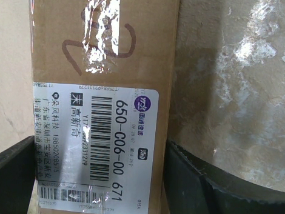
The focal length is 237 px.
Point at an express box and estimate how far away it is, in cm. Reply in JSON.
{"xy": [103, 77], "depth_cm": 11.6}
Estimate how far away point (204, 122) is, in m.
0.168
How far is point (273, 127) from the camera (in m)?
0.143
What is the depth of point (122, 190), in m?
0.126
